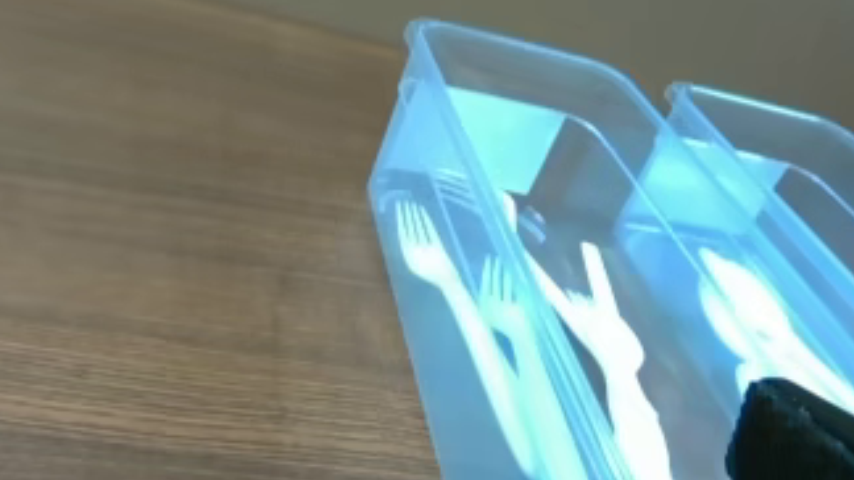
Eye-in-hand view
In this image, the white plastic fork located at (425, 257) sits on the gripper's right.
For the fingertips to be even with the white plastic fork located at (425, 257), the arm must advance 243 millimeters.
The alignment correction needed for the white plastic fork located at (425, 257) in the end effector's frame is 39 millimeters right and 150 millimeters down.
